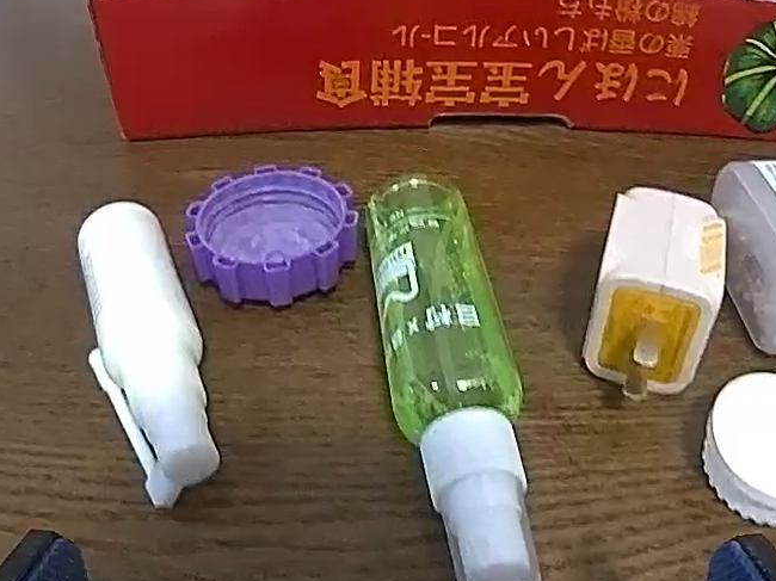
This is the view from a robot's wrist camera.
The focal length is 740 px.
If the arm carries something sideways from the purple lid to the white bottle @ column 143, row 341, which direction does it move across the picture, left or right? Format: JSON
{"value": "left"}
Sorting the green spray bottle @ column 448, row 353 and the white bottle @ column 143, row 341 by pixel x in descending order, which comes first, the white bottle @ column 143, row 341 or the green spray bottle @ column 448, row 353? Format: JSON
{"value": "the green spray bottle"}
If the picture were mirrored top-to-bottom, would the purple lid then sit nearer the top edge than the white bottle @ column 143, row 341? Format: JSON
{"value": "no"}
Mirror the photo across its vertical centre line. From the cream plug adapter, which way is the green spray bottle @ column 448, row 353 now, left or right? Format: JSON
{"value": "right"}
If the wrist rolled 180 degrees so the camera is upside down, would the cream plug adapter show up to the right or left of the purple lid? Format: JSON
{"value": "left"}
